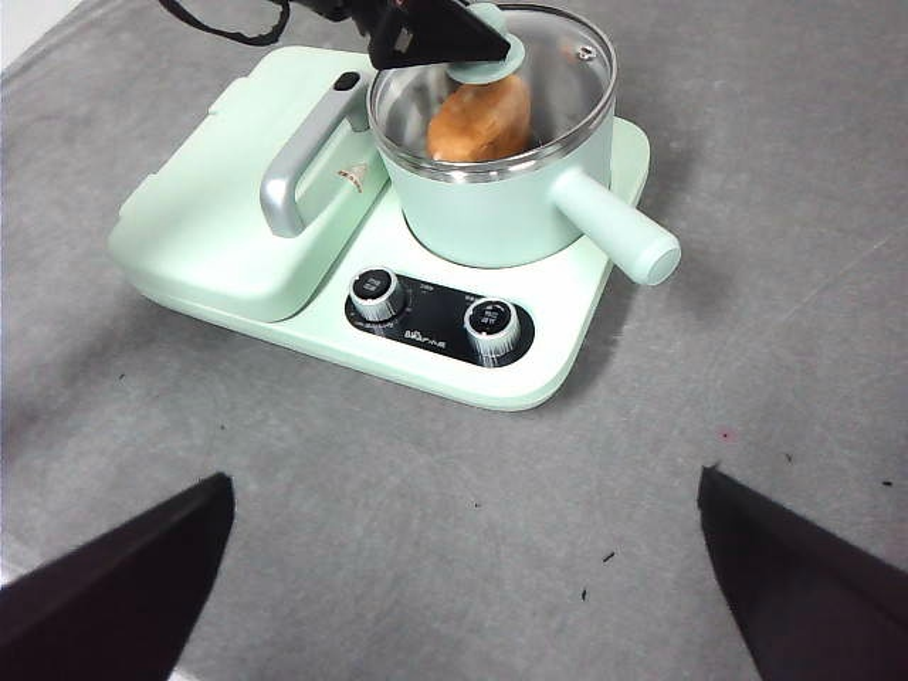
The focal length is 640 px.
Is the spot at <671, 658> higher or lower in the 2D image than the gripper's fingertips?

In the 2D image, the spot at <671, 658> appears lower than the gripper's fingertips.

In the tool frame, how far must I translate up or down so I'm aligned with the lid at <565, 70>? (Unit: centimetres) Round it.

The up/down move of the end effector in its own frame that lines it up with the lid at <565, 70> is 8 centimetres up.

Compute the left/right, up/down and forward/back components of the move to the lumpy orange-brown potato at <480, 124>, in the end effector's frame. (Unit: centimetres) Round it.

Right: 1 centimetre, up: 5 centimetres and forward: 31 centimetres.

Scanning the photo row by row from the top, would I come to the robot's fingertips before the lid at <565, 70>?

No.

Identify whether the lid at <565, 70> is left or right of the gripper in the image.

Right.

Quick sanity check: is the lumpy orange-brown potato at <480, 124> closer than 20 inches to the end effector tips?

Yes.

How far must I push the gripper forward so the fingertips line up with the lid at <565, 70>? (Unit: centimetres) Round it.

Around 34 centimetres.

